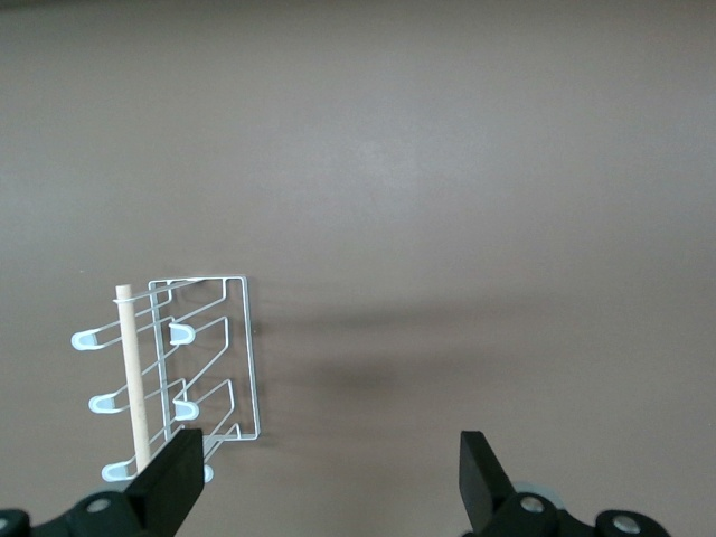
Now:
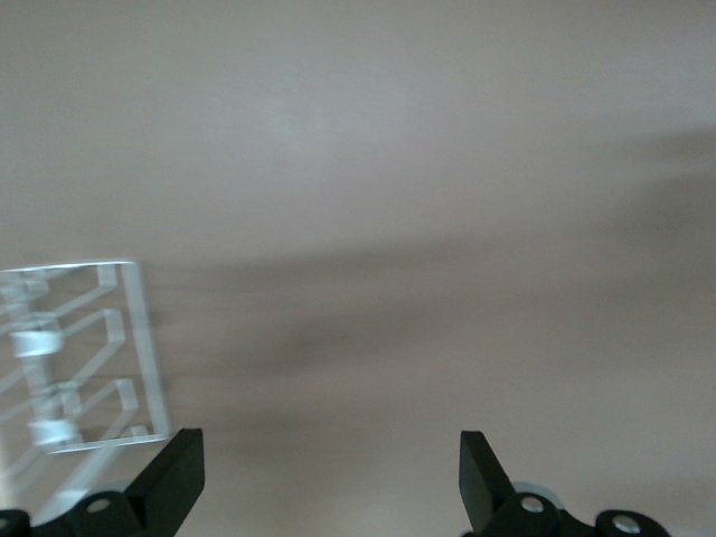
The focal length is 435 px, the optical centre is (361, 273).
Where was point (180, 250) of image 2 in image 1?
[284, 269]
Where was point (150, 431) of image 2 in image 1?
[244, 430]
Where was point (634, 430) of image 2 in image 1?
out of view
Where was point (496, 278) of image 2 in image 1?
[571, 307]
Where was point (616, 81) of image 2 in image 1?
[693, 123]
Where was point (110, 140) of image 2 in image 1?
[235, 176]
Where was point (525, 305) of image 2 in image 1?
[601, 336]
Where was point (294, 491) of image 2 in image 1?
[369, 504]
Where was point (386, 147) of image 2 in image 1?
[468, 184]
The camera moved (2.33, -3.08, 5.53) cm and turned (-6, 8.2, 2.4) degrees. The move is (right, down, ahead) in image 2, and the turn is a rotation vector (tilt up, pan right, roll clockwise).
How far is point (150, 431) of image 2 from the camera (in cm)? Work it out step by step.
In image 1: (244, 430)
Lens distortion: small
Corrected for the turn = (244, 430) rotated by (6, -8.2, -2.4) degrees = (185, 393)
Shift in y = 393 - 431 = -38 px
Pixels from centre = 393 - 273 = 120 px
Depth = (focal length * move down - pixels from centre * move ahead) / shift = (435 * (-3.08) - 120 * 5.53) / (-38) = (-1339.8 - 663.6) / (-38) = -2003.4 / (-38) = 52.7 cm
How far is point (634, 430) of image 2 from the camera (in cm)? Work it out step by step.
In image 1: out of view, so can't triangulate
Estimated depth ~ 59.3 cm
